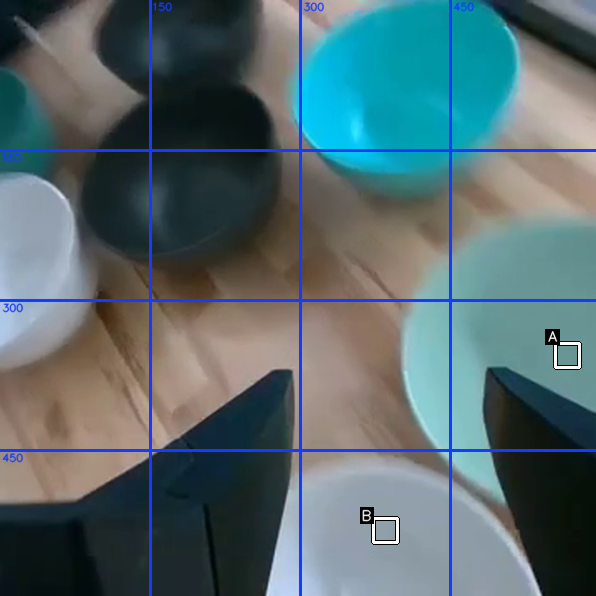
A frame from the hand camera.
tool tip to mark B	20.5cm.
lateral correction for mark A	Right.
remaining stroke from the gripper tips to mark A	19.5cm.
